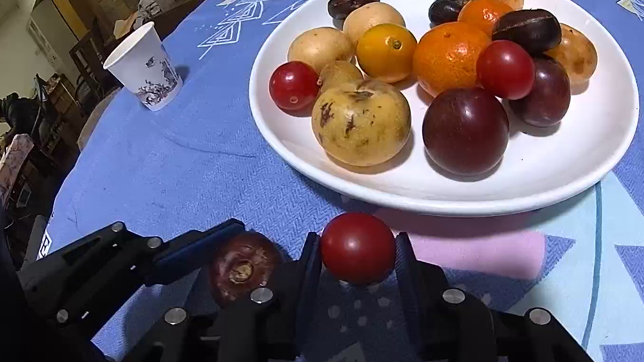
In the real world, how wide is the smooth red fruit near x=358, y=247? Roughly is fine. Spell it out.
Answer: Thirty millimetres
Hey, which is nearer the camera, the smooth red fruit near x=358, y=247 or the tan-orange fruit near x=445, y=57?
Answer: The smooth red fruit
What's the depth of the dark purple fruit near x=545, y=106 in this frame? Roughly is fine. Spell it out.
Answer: One hundred nineteen millimetres
